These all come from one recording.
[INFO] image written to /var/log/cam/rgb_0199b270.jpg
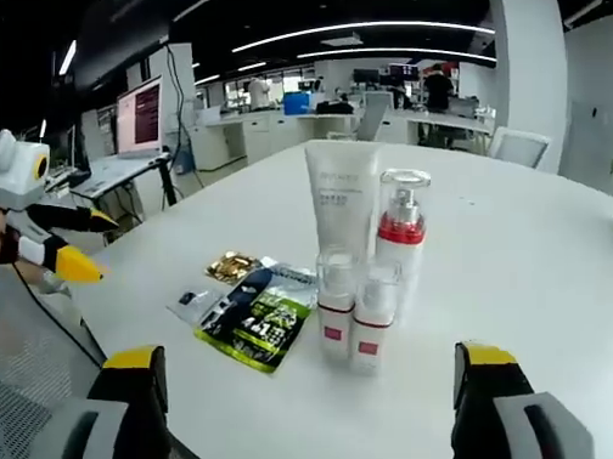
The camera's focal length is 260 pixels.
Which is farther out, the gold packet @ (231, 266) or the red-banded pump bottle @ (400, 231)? The gold packet is further.
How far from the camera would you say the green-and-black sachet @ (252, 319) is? Estimated at 11.1 inches.
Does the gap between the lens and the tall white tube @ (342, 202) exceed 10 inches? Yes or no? No
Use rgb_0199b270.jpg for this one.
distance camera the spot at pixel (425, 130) About 122.8 inches.
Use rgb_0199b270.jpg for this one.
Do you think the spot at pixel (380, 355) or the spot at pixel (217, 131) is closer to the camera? The spot at pixel (380, 355), I think.
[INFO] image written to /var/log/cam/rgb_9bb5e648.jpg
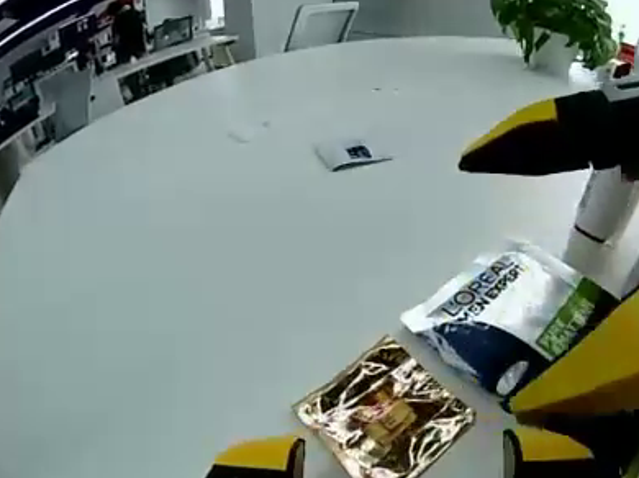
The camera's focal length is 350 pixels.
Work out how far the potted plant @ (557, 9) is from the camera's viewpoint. It's about 22.9 inches away.
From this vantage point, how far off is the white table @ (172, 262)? The depth is 9.9 inches.
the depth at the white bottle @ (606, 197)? I'd say 5.9 inches.
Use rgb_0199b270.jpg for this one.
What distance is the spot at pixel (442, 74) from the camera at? It's roughly 126.4 inches from the lens.
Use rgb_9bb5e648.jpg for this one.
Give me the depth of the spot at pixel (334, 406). Close to 6.0 inches.
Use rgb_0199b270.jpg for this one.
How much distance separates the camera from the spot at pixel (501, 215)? I'd estimate 17.3 inches.
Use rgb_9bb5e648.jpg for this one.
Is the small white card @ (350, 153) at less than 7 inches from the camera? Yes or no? No
